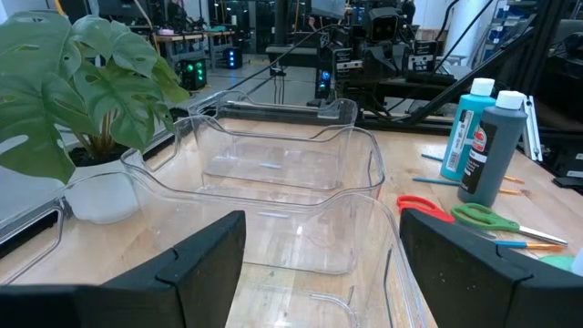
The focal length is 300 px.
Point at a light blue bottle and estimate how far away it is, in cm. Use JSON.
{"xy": [475, 101], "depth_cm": 43.5}
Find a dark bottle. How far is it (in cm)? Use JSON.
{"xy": [498, 130], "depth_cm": 37.3}
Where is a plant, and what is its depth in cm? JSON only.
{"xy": [104, 99], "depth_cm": 25.9}
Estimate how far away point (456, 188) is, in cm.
47.1
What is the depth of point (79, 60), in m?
0.243
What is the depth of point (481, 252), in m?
0.070
